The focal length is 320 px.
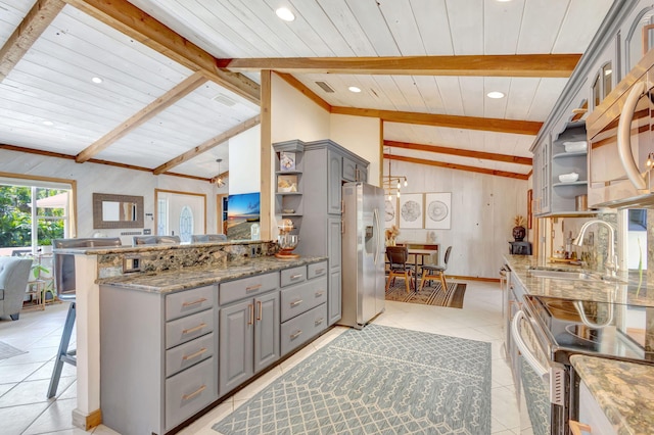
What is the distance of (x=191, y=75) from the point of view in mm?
4113

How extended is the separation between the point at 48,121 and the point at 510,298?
6245 mm

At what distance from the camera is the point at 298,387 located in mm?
2492

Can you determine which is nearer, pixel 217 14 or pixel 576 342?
pixel 576 342

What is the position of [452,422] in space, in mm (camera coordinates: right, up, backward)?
(802, -1312, -2074)

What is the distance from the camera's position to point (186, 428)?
2020mm

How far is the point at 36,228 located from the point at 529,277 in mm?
7193

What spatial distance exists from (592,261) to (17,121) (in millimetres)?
7107

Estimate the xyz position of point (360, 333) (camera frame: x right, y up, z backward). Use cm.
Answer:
(38, -134, -375)

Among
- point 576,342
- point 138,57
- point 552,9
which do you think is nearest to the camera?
point 576,342

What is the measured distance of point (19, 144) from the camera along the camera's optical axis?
17.1ft

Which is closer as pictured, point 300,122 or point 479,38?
point 479,38

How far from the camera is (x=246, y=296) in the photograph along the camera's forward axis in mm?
2463

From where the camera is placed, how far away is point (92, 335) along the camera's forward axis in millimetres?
2053

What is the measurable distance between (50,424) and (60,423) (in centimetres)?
6

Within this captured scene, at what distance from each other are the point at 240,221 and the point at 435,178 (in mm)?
4599

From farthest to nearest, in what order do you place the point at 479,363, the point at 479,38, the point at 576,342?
the point at 479,363 > the point at 479,38 > the point at 576,342

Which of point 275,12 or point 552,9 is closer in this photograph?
point 552,9

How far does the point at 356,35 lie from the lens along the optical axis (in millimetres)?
2537

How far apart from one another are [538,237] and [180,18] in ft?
19.5

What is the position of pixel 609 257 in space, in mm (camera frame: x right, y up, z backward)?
(2059, -294, -2359)

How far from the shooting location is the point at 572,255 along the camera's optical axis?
3406 millimetres

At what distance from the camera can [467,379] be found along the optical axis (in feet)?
8.67
